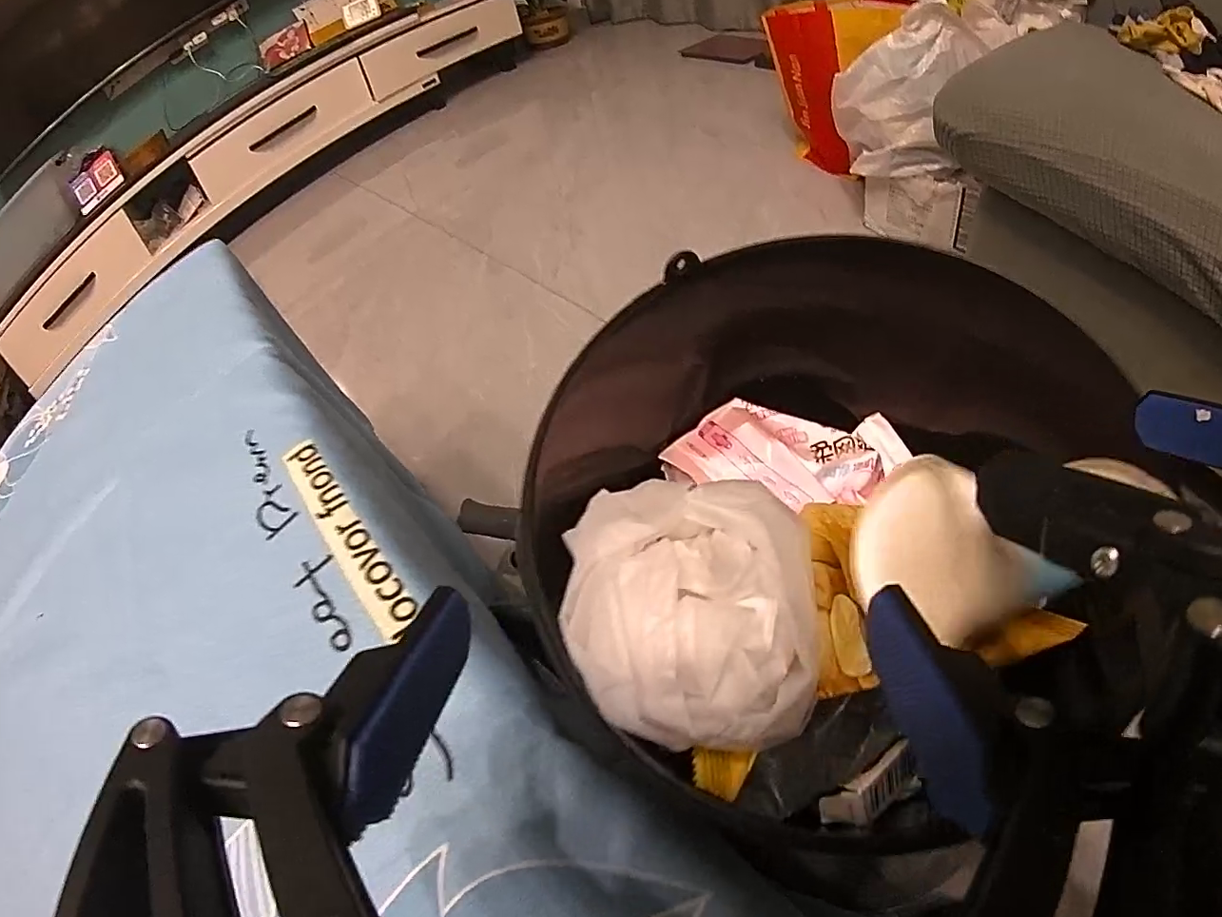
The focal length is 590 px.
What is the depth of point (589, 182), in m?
1.129
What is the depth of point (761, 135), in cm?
117.7
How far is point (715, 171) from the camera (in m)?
1.092
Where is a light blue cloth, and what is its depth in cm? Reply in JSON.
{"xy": [491, 894], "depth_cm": 10.9}
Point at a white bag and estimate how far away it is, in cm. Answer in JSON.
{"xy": [687, 619], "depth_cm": 11.8}
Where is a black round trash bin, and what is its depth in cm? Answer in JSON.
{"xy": [834, 332], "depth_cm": 25.7}
